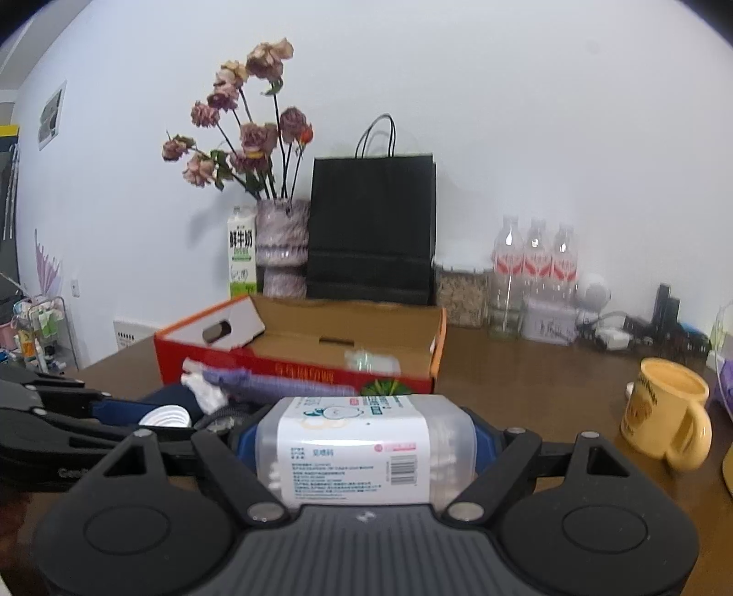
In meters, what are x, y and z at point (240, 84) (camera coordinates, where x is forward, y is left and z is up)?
(0.535, 0.266, 0.514)

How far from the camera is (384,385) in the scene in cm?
29.4

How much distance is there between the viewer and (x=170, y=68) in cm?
75.8

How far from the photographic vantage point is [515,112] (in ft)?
1.907

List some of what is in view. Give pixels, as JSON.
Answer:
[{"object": "yellow mug", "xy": [664, 412]}]

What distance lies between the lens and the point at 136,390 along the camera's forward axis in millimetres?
370

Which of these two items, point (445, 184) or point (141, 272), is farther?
point (141, 272)

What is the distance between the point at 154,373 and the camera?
418 mm

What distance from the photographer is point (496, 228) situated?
0.679 metres

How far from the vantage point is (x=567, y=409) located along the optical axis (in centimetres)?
35.7

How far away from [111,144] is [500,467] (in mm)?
1560

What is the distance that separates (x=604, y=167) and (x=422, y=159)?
1.393 ft

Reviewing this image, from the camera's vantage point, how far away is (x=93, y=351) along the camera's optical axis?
50.82 inches

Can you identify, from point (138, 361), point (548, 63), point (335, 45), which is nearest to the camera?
point (138, 361)

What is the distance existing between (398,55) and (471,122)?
24.7 cm

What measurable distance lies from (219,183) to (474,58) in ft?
2.113

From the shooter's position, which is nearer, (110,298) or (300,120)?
(300,120)

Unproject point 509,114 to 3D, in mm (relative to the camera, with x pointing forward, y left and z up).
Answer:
(587, -308, 473)
